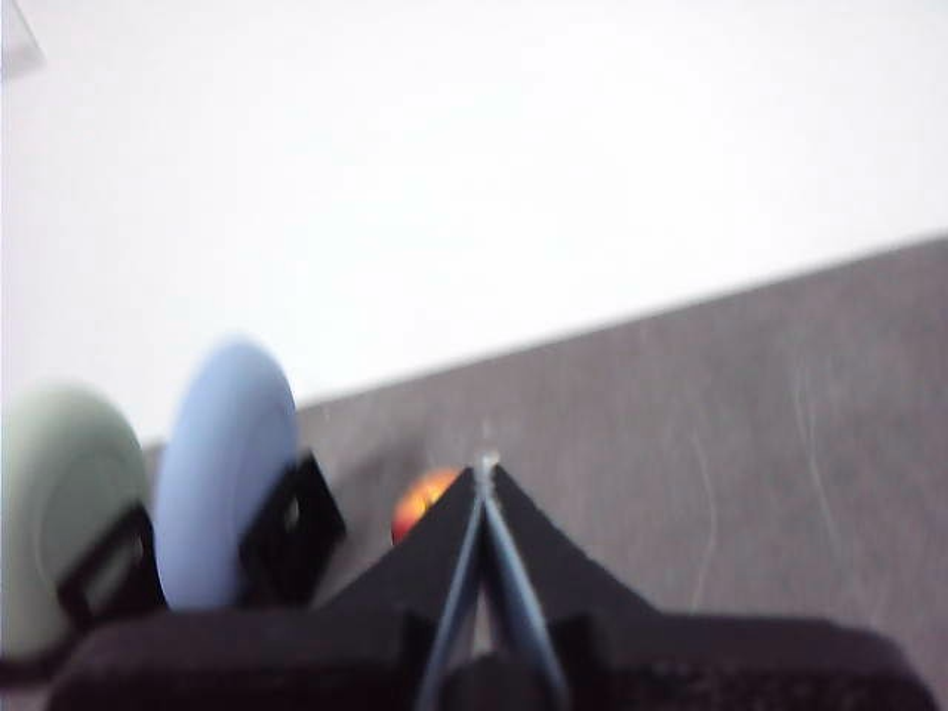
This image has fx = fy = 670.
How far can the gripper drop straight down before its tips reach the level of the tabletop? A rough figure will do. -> I'd estimate 235 mm.
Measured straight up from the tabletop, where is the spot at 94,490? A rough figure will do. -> Its height is 115 mm.
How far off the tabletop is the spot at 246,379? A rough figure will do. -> Its height is 173 mm.
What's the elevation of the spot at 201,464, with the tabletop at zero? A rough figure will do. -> Its height is 150 mm.
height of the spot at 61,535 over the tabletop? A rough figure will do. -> It's 107 mm up.
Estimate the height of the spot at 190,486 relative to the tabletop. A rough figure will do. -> Its height is 142 mm.
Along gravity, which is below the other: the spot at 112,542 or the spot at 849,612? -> It's the spot at 849,612.
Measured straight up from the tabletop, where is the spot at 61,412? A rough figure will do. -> Its height is 185 mm.
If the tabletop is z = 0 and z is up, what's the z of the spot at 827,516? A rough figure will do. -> Its height is 0 mm.
